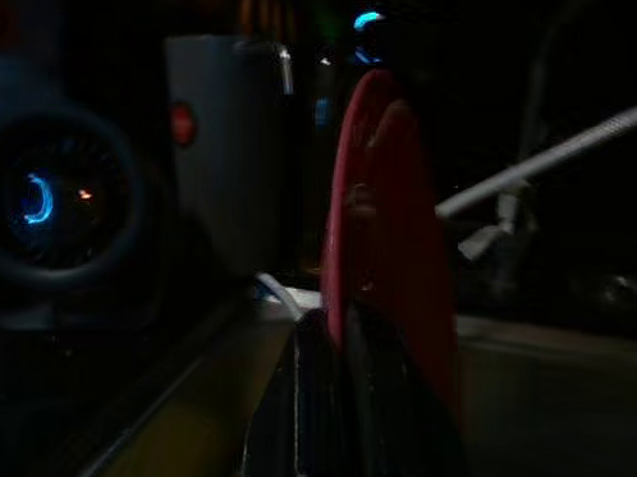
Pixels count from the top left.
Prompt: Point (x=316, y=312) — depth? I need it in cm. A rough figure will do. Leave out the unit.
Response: 10

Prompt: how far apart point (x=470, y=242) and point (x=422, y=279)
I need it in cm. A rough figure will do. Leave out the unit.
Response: 29

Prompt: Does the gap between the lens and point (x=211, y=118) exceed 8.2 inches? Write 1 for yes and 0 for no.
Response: 1

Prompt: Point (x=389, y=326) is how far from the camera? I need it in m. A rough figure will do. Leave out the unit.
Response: 0.09

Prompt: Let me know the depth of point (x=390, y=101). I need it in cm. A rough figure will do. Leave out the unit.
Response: 20

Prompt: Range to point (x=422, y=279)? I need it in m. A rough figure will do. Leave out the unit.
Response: 0.24

